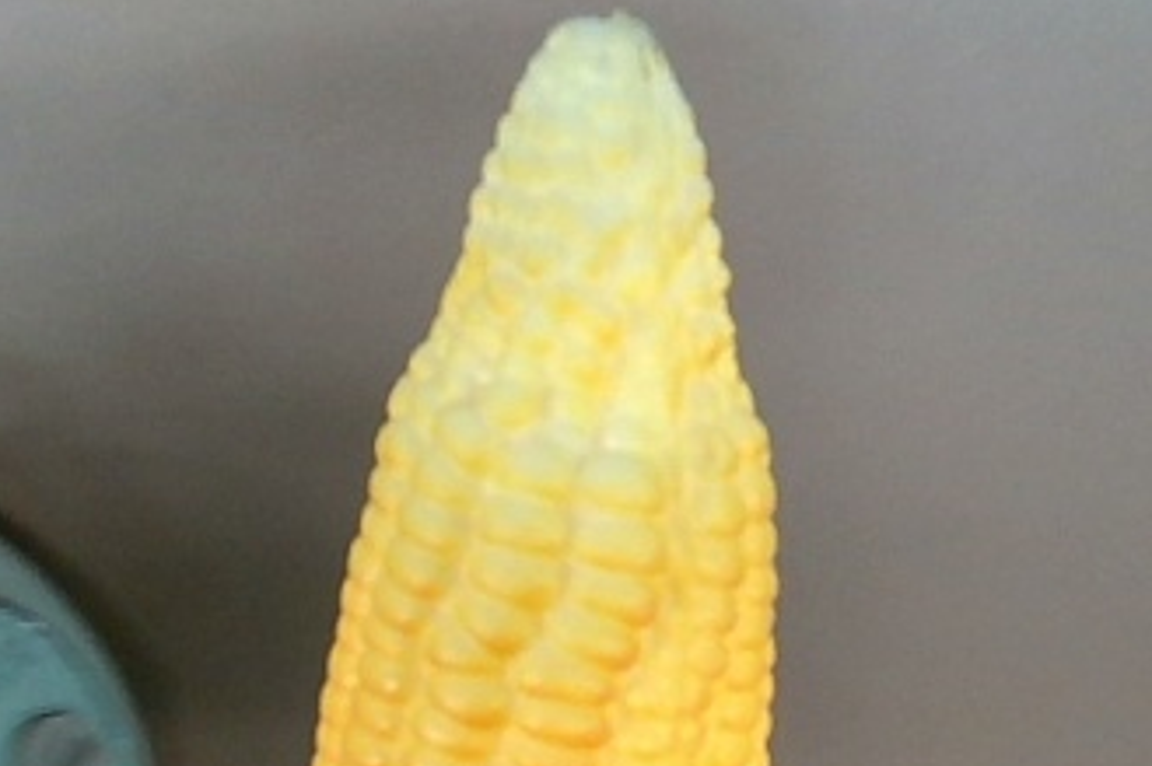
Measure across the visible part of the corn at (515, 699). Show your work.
Physical span ≈ 4.1 cm
Edge pixels: (326, 685), (766, 719)
Span in the image = √((766 − 326)² + (719 − 685)²) = 441 px
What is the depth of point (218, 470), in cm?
46.4
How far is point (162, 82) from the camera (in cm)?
40.9
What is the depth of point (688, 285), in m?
0.116
